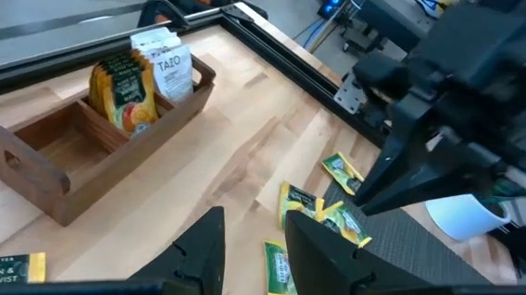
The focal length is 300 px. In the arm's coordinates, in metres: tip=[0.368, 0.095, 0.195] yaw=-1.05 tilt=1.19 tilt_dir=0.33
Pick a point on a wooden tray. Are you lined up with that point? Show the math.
Wooden tray: pixel (61, 156)
Spot straight below the gripper: below the image
Gap right in the image ≈ -0.113 m
Gap up in the image ≈ 0.148 m
Image right, in the arm's axes = (cos(yaw), sin(yaw)) = (cos(-1.05), sin(-1.05)) = (0.498, -0.867)
Image up, in the arm's axes = (-sin(yaw), cos(yaw)) = (0.867, 0.498)
Move = gap right × image right + gap up × image up = -0.113 × (0.498, -0.867) + 0.148 × (0.867, 0.498) = (0.072, 0.172) m
Goal = tip + move = (0.368, 0.095) + (0.072, 0.172) = (0.440, 0.267) m
Length of the move = √(0.072² + 0.172²) = 0.186 m
Lined up (within 0.02 m)? 0.186 ≥ 0.02, so no
